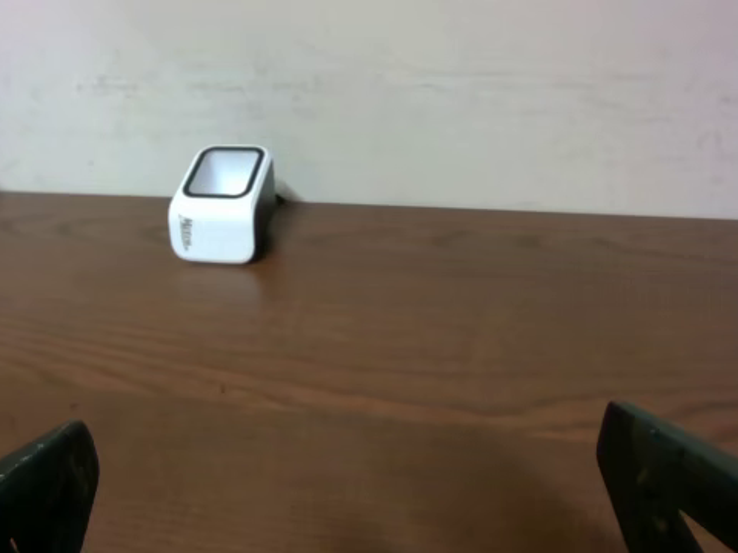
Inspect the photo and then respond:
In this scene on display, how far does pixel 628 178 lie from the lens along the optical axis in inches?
22.38

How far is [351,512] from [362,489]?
0.050 feet

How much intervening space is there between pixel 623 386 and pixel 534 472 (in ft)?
0.345

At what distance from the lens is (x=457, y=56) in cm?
52.3

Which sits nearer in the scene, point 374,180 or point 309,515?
point 309,515

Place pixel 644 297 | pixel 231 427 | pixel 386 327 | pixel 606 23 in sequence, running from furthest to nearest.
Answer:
pixel 606 23 > pixel 644 297 > pixel 386 327 > pixel 231 427

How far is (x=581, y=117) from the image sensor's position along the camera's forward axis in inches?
21.27

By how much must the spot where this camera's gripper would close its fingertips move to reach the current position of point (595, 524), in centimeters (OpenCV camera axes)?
(12.2, 9.3, 16.7)

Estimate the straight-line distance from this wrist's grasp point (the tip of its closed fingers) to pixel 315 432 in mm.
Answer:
226

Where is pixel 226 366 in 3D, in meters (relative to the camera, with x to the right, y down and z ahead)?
(-0.105, 0.066, 0.362)

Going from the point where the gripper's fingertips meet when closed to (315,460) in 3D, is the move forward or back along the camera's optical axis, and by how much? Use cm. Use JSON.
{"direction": "forward", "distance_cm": 19.7}

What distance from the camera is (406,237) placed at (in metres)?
0.542

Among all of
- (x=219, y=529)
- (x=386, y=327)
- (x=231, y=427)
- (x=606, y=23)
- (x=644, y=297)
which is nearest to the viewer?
(x=219, y=529)

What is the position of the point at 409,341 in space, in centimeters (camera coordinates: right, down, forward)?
(3.1, 5.0, 38.9)

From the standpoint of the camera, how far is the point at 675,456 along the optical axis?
7.8cm

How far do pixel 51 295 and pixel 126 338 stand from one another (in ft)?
0.384

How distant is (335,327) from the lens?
404 millimetres

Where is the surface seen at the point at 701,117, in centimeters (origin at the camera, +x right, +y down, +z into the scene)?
(33.8, -16.3, 52.8)

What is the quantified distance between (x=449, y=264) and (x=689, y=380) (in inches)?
8.40

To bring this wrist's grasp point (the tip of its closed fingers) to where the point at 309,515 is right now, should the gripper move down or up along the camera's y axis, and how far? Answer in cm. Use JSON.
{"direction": "down", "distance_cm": 9.2}

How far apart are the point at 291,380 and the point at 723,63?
50.8 centimetres

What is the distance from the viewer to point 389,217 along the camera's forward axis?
0.586 m

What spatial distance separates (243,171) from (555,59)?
0.337 meters

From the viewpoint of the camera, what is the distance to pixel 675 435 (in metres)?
0.081

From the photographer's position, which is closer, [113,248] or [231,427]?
[231,427]

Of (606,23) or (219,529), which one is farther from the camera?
(606,23)

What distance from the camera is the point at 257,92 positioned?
56.6cm
